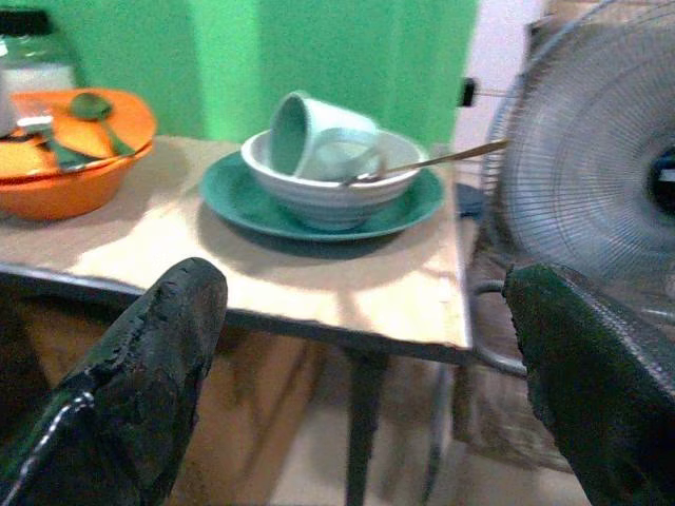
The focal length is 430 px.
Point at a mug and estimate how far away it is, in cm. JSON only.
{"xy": [322, 141], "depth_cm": 32.3}
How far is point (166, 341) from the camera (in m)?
0.069
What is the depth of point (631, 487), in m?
0.062
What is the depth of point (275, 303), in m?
0.284
